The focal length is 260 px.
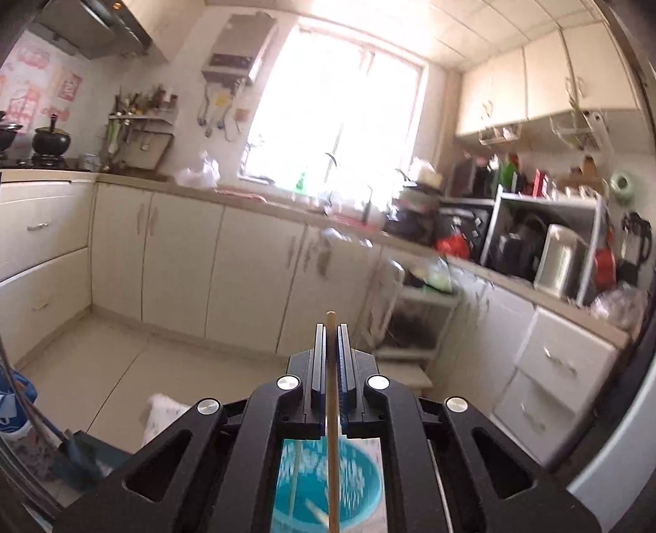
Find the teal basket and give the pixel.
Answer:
(354, 488)

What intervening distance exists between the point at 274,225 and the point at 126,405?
3.243 ft

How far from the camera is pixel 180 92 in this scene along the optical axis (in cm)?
121.9

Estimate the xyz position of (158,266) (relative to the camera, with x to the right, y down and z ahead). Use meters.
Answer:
(-0.801, -0.003, 1.020)

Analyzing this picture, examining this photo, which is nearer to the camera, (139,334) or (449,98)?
(139,334)

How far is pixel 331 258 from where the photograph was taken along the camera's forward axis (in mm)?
1048

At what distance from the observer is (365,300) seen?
49.04 inches

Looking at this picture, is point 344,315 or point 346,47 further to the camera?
point 346,47

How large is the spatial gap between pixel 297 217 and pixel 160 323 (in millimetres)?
883

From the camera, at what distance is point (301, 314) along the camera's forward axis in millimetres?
1206

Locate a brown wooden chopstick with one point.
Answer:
(332, 434)

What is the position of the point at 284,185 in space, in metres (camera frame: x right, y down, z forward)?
(-0.283, -0.530, 1.600)

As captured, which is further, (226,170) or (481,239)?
(226,170)

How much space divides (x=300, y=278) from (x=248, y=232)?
1.017 ft

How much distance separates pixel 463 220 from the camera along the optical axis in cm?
137.6

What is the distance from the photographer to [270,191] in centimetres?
155.1

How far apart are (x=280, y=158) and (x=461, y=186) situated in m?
1.181

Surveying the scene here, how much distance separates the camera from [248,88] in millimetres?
1331

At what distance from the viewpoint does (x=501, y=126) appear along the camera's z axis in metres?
1.116
